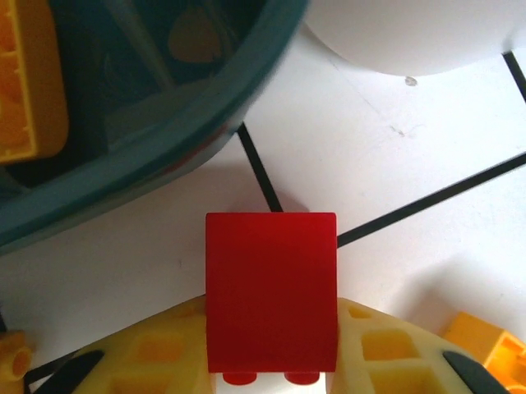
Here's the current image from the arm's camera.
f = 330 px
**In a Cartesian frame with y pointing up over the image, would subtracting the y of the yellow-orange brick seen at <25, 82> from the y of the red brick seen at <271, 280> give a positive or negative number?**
Negative

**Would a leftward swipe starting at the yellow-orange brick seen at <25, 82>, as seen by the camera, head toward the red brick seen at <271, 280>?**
No

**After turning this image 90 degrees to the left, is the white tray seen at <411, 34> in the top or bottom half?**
Top

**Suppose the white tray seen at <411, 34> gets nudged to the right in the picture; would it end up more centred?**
No

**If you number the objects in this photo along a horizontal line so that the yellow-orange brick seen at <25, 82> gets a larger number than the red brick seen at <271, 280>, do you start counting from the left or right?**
Right

